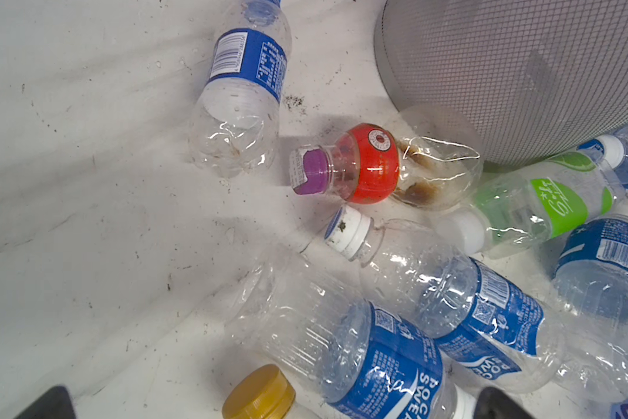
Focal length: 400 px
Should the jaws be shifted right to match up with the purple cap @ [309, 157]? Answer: yep
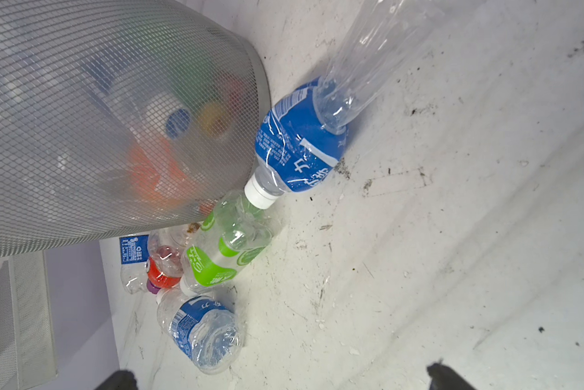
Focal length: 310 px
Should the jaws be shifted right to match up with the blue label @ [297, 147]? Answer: yep
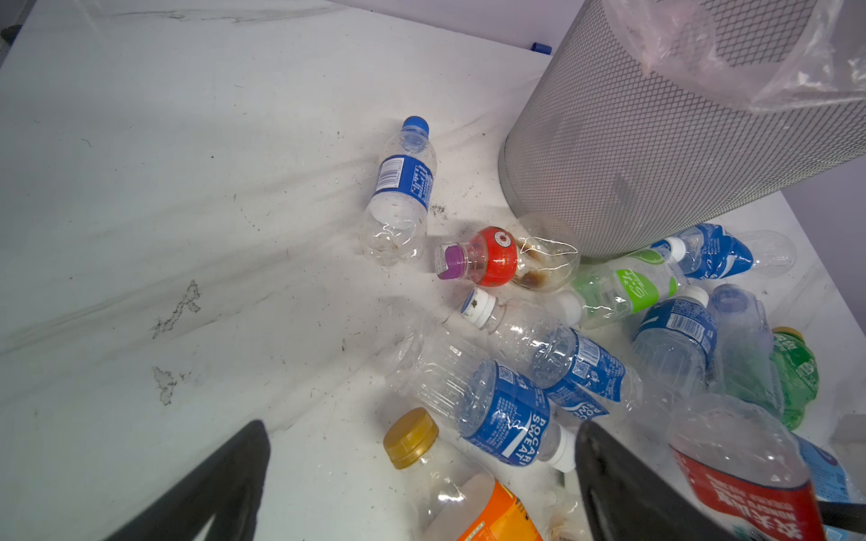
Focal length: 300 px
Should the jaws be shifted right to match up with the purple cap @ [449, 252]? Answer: yep
